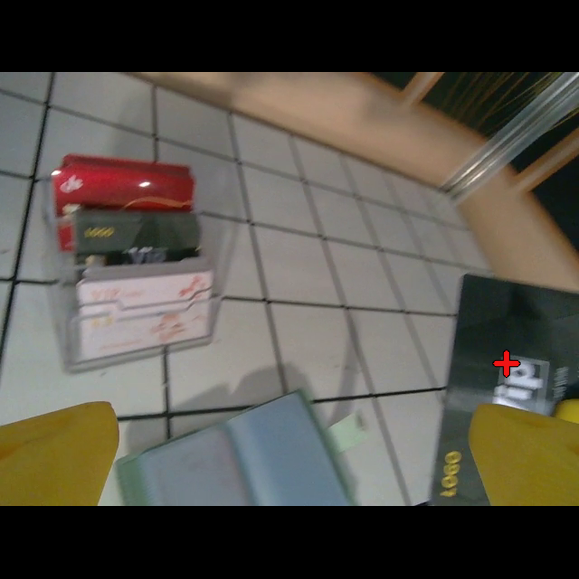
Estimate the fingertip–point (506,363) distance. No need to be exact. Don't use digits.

nine centimetres

